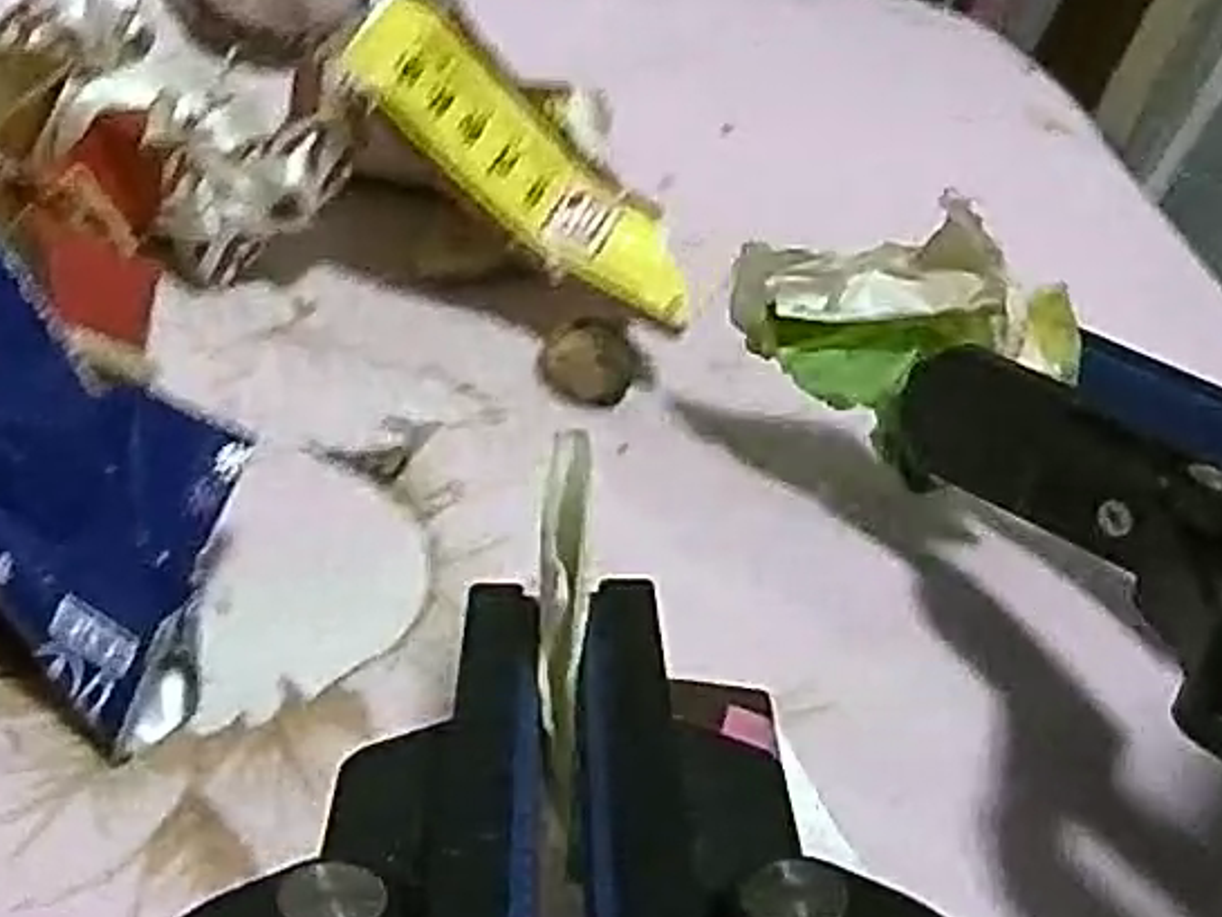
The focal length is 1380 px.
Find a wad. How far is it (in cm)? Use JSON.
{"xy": [877, 306], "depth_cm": 19.0}
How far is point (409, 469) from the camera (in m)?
0.181
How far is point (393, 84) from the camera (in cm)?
20.5
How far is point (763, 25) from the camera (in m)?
0.350
